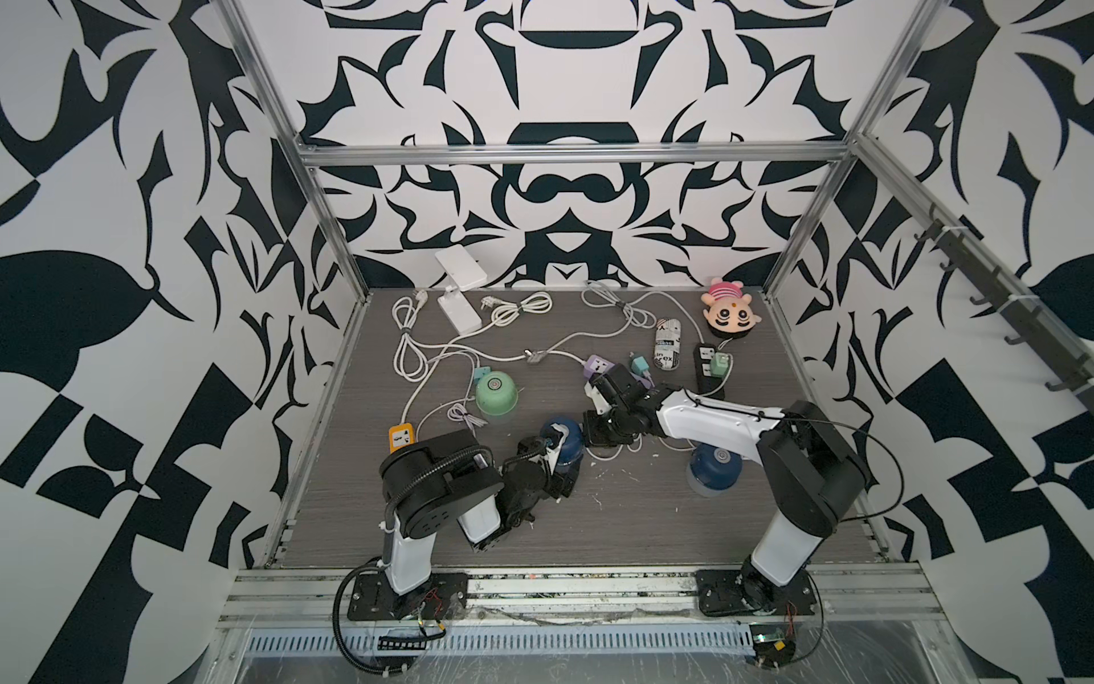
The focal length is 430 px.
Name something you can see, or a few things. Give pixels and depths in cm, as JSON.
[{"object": "white folding desk lamp", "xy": [464, 274], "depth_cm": 91.0}, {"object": "cream thick power cord", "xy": [535, 356], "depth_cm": 104.9}, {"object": "pink cartoon face toy", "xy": [728, 312], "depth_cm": 106.5}]
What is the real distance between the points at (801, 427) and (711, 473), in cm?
30.8
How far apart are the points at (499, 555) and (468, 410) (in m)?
0.310
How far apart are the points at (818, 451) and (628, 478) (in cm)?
43.2
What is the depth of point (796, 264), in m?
1.156
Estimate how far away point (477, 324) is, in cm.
112.2
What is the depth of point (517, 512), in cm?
71.1
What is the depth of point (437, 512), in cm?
47.1
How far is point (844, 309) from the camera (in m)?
0.976
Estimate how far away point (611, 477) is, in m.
0.891
